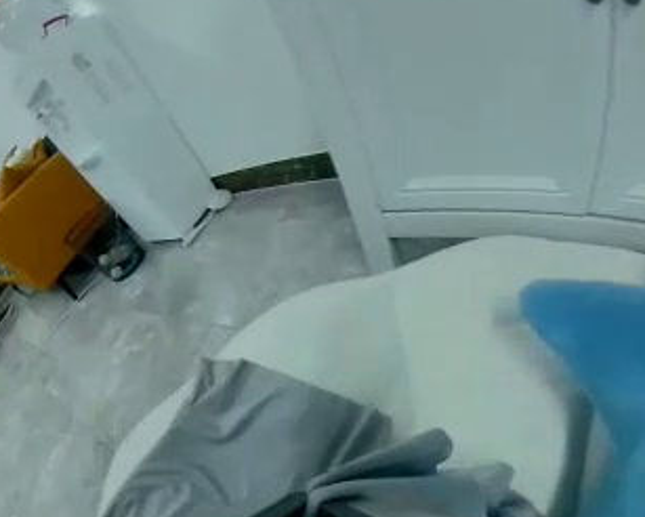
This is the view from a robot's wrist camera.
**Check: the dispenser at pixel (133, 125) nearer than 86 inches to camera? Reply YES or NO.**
YES.

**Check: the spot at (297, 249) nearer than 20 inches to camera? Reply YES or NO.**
NO.

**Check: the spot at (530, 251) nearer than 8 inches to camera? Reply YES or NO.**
NO.

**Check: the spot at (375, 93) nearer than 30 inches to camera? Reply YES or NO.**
YES.

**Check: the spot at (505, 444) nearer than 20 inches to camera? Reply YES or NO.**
YES.

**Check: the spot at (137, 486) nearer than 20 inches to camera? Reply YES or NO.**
YES.

